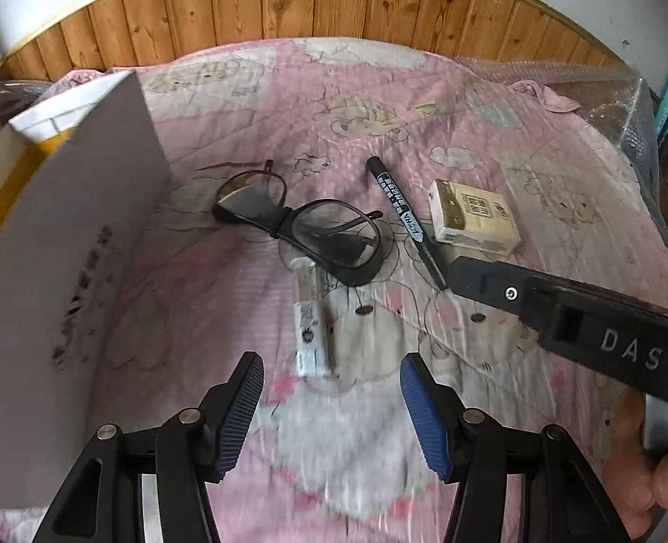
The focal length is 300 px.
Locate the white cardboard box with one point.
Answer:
[56, 292]

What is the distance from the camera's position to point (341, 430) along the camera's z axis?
0.16 m

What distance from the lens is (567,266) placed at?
23.5 cm

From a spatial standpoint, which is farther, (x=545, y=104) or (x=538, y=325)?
(x=545, y=104)

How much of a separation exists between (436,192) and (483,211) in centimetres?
4.3

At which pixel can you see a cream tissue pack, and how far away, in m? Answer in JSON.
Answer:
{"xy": [473, 218], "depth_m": 0.216}

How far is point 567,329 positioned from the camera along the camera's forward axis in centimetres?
6.2

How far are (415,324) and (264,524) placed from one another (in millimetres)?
164

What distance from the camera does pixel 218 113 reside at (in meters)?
0.31

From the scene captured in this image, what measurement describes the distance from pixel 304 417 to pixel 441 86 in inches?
18.88

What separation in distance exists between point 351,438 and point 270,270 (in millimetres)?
125

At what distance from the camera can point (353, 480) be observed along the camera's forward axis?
14.3cm

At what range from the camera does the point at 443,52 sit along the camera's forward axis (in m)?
0.44

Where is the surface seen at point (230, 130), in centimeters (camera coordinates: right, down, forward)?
(-11.5, -15.8, 29.2)

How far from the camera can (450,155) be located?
0.29m

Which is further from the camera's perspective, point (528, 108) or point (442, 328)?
point (528, 108)

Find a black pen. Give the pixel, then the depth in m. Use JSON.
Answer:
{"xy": [404, 213], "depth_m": 0.230}

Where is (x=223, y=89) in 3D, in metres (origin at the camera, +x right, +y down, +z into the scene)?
(-0.156, -0.260, 0.345)

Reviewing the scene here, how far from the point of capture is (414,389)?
10.0cm

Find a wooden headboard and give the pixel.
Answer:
[331,2]

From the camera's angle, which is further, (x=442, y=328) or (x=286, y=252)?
(x=286, y=252)

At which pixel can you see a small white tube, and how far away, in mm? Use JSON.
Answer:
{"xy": [312, 334], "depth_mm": 181}
